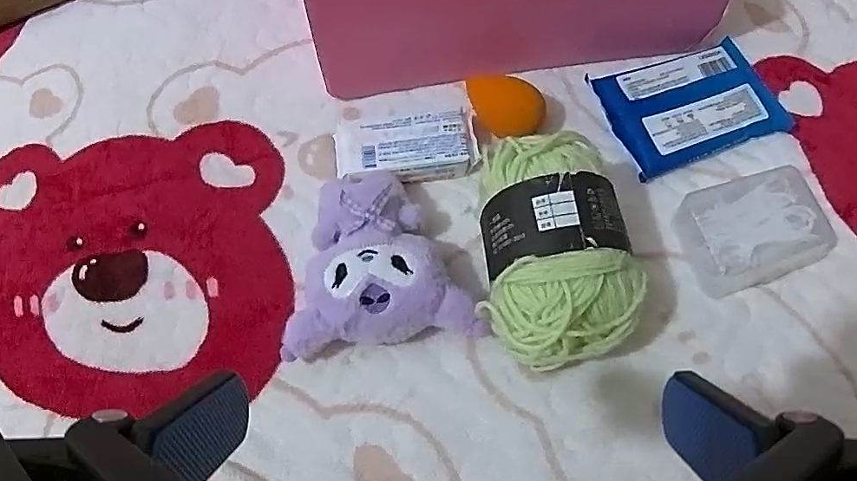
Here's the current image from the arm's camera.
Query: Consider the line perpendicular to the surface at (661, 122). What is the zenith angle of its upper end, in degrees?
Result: 3°
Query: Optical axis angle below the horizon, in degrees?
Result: 64°
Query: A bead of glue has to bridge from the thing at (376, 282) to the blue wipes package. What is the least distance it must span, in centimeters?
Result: 13.7 cm
